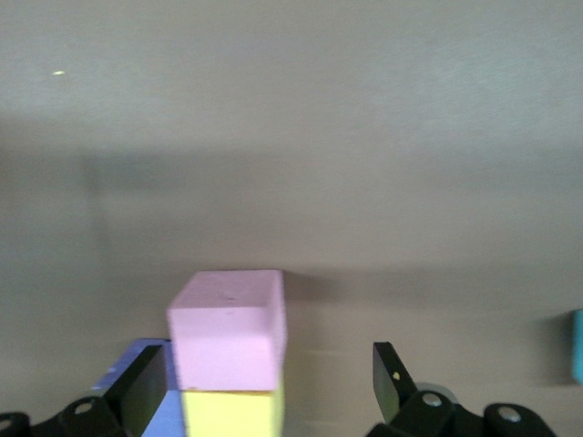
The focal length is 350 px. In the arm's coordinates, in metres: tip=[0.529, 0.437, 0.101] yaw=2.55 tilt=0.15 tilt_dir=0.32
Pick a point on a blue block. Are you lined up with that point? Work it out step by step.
Blue block: pixel (167, 423)
Where the gripper would land: (290, 267)
Offset right in the picture ≈ -0.080 m
Offset up in the picture ≈ -0.092 m
Picture right, in the arm's axes = (cos(yaw), sin(yaw)) = (cos(2.55), sin(2.55)) = (-0.830, 0.558)
Picture up, in the arm's axes = (-sin(yaw), cos(yaw)) = (-0.558, -0.830)
Move = offset right * picture right + offset up * picture up = -0.080 * (-0.830, 0.558) + (-0.092) * (-0.558, -0.830) = (0.118, 0.032) m
Goal = tip + move = (0.529, 0.437) + (0.118, 0.032) = (0.647, 0.469) m
Length of the move = sqrt(0.118^2 + 0.032^2) = 0.122 m
Lined up (within 0.02 m)? 0.122 >= 0.02, so no
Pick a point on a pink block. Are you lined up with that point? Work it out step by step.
Pink block: pixel (228, 314)
Where the gripper would land: (290, 267)
Offset right in the picture ≈ -0.031 m
Offset up in the picture ≈ -0.005 m
Picture right, in the arm's axes = (cos(yaw), sin(yaw)) = (cos(2.55), sin(2.55)) = (-0.830, 0.558)
Picture up, in the arm's axes = (-sin(yaw), cos(yaw)) = (-0.558, -0.830)
Move = offset right * picture right + offset up * picture up = -0.031 * (-0.830, 0.558) + (-0.005) * (-0.558, -0.830) = (0.029, -0.013) m
Goal = tip + move = (0.529, 0.437) + (0.029, -0.013) = (0.558, 0.424) m
Length of the move = sqrt(0.029^2 + (-0.013)^2) = 0.032 m
Lined up (within 0.02 m)? 0.032 >= 0.02, so no
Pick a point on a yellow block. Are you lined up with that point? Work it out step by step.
Yellow block: pixel (213, 413)
Where the gripper would land: (290, 267)
Offset right in the picture ≈ -0.044 m
Offset up in the picture ≈ -0.071 m
Picture right, in the arm's axes = (cos(yaw), sin(yaw)) = (cos(2.55), sin(2.55)) = (-0.830, 0.558)
Picture up, in the arm's axes = (-sin(yaw), cos(yaw)) = (-0.558, -0.830)
Move = offset right * picture right + offset up * picture up = -0.044 * (-0.830, 0.558) + (-0.071) * (-0.558, -0.830) = (0.076, 0.034) m
Goal = tip + move = (0.529, 0.437) + (0.076, 0.034) = (0.605, 0.471) m
Length of the move = sqrt(0.076^2 + 0.034^2) = 0.083 m
Lined up (within 0.02 m)? 0.083 >= 0.02, so no
